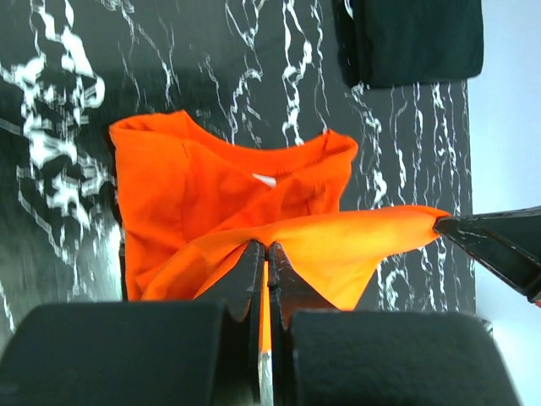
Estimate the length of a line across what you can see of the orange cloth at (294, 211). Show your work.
Actual size ≈ 25.9 cm
Edges: (119, 204), (436, 218)
Size in the image = √((436 − 119)² + (218 − 204)²) = 317 px
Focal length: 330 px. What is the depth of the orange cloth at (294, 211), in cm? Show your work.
Distance from the camera = focal length × actual size / size in the image = 330 × 25.9 / 317 = 27.0 cm
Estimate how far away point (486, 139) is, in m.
0.597
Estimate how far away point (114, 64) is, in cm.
24.4
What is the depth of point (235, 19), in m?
0.297
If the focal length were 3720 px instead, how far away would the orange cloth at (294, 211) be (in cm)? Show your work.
Distance from the camera = focal length × actual size / size in the image = 3720 × 25.9 / 317 = 303.9 cm
